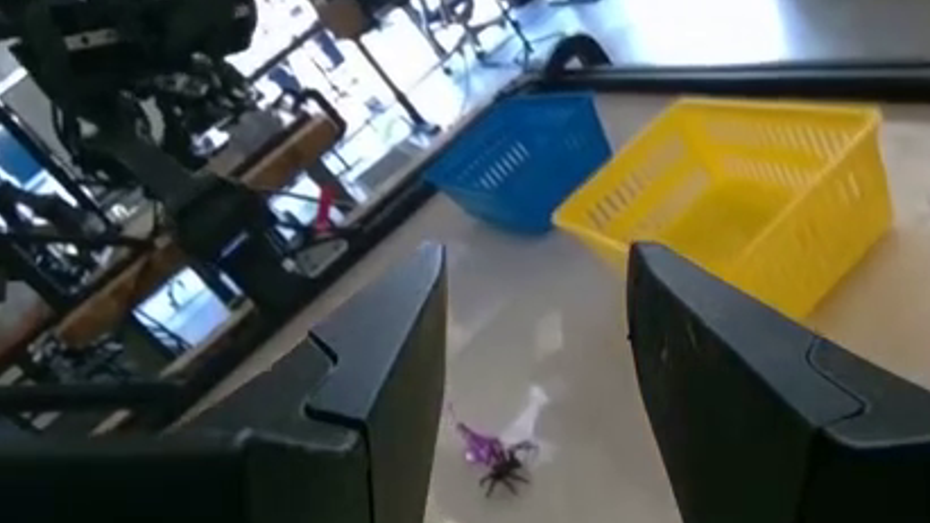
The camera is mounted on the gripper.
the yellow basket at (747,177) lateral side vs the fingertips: Right
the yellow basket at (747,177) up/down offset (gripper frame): 101 mm down
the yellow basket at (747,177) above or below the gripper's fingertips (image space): Above
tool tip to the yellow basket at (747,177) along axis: 294 mm
